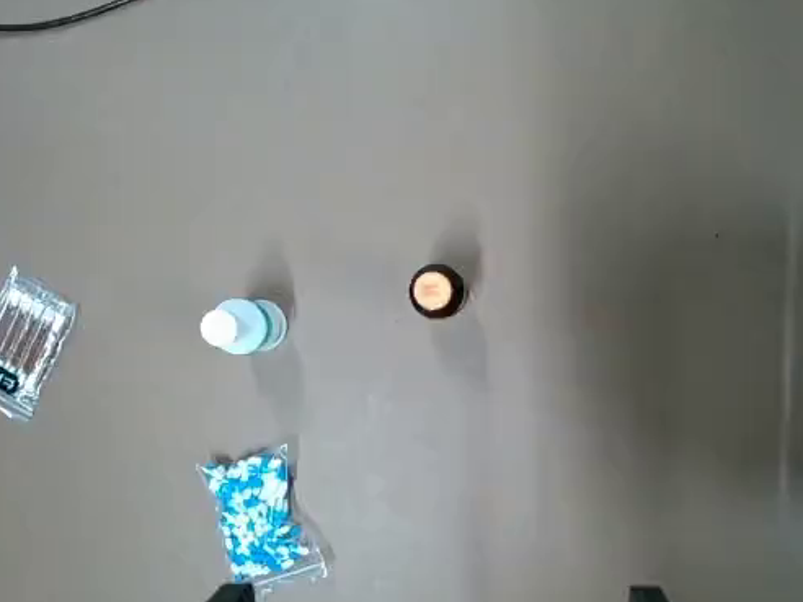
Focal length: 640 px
The distance between the camera and the small white bottle located at <242, 325> comes out to 507 mm.
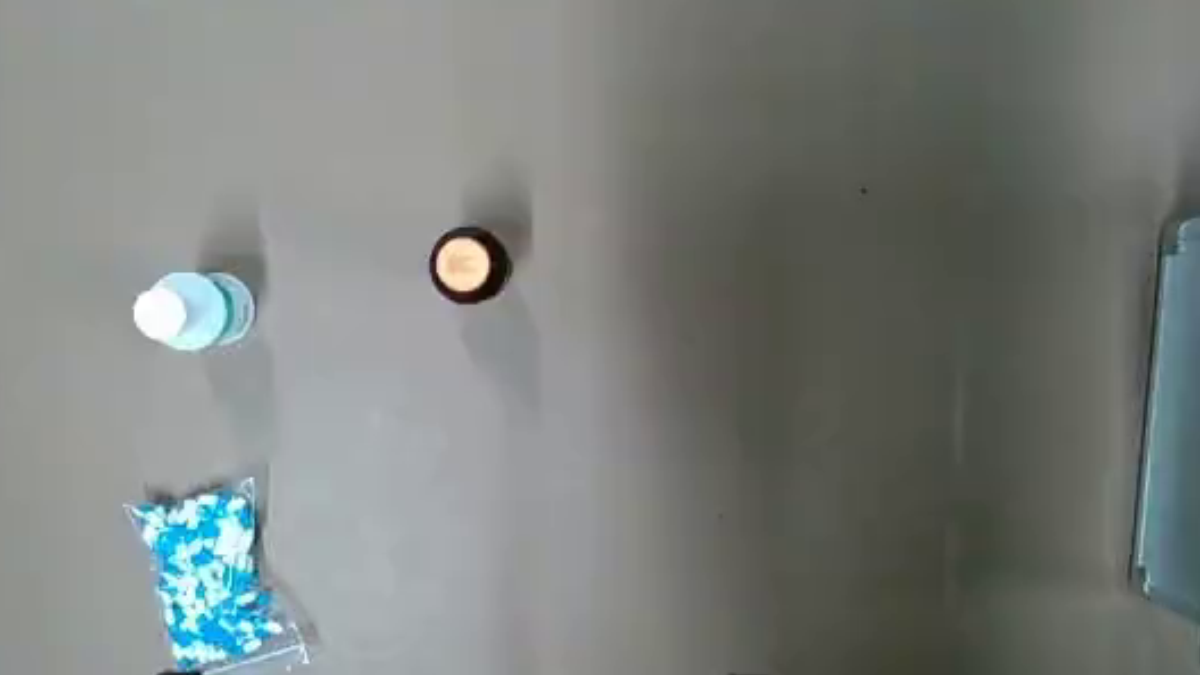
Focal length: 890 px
The distance between the camera and the small white bottle located at <192, 312> comes out to 498 mm.
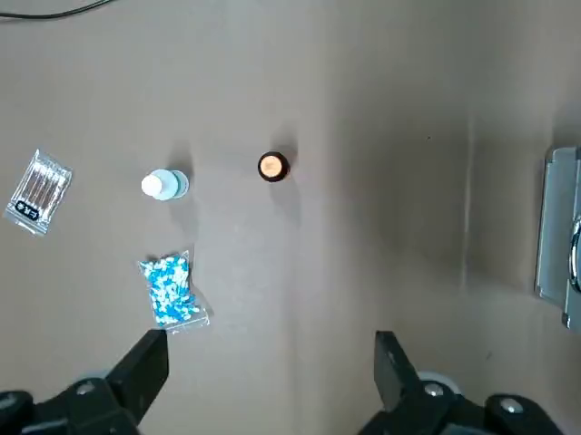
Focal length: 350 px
The distance between the camera and the small white bottle located at <164, 185> comes out to 505 mm.
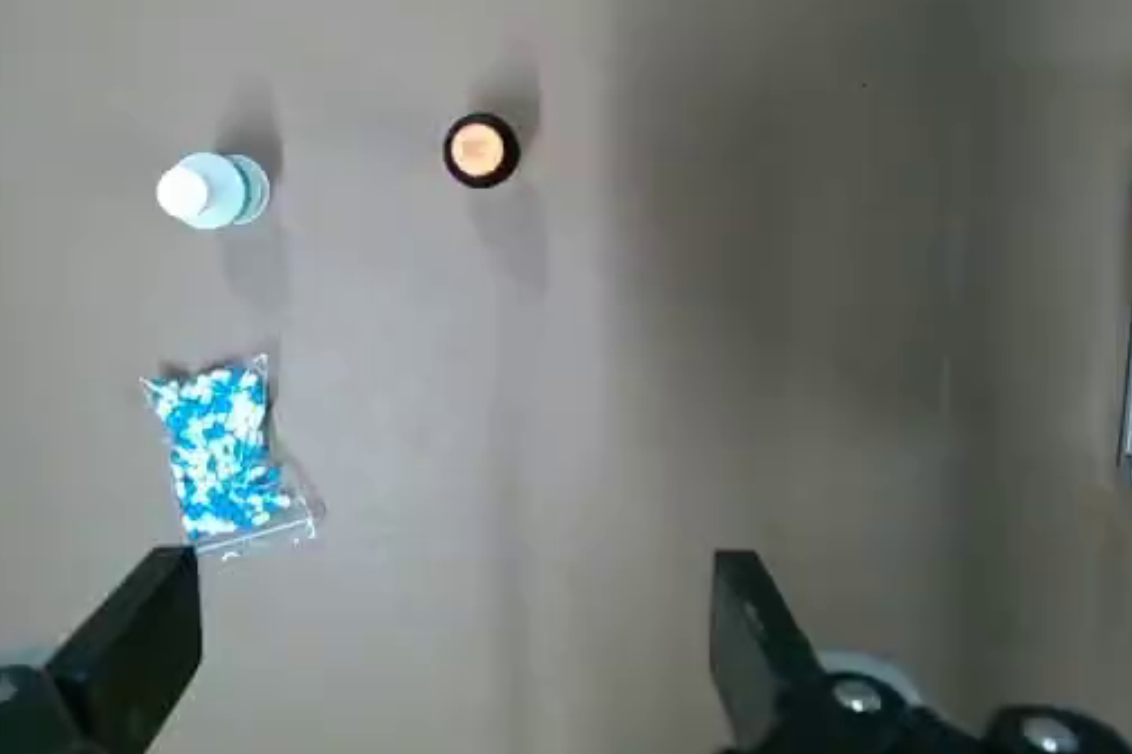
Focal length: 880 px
The distance between the camera and the blue-speckled packet located at <241, 494> comes out to 608 mm.
